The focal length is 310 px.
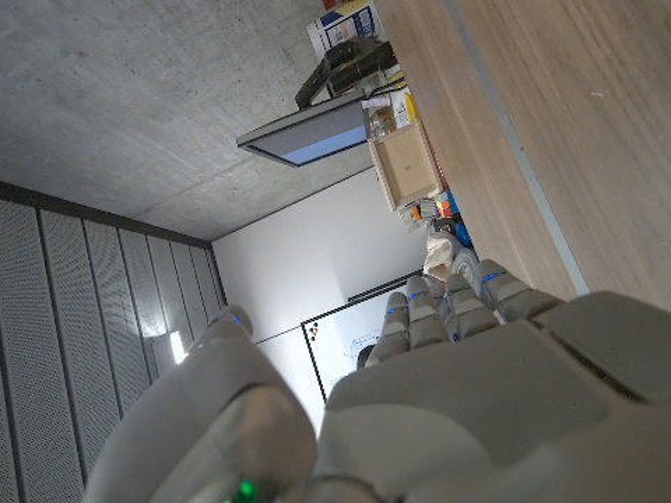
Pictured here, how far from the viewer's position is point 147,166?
5.252 ft

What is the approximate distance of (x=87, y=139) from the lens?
4.328 ft

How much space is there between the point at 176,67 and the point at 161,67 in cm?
5.0

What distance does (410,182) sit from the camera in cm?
65.8

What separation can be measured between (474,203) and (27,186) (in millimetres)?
1874

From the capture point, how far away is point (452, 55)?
0.35m

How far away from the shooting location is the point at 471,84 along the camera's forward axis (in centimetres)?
32.5

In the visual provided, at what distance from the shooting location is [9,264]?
4.167ft

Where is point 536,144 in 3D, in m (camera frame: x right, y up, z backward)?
(0.160, 0.078, -0.247)

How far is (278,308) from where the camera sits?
2.49 m

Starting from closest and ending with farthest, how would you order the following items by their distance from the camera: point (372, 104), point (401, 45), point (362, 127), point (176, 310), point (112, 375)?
point (401, 45) → point (372, 104) → point (362, 127) → point (112, 375) → point (176, 310)

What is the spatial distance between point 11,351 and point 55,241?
0.51 meters

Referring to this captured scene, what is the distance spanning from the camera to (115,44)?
1.03 m

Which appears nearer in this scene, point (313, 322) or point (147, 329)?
point (147, 329)

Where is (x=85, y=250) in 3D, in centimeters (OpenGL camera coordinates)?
(-126.5, -0.1, -160.6)

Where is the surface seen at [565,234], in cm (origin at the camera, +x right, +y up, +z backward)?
(18.5, 1.2, -24.6)

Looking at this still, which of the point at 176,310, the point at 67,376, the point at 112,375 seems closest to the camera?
the point at 67,376

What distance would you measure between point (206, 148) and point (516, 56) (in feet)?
5.37

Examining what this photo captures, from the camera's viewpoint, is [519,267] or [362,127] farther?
[362,127]

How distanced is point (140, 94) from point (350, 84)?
0.95 metres

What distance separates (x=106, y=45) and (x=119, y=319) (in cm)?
117.4

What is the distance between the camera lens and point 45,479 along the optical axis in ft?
3.63

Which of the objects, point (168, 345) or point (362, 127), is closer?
point (362, 127)
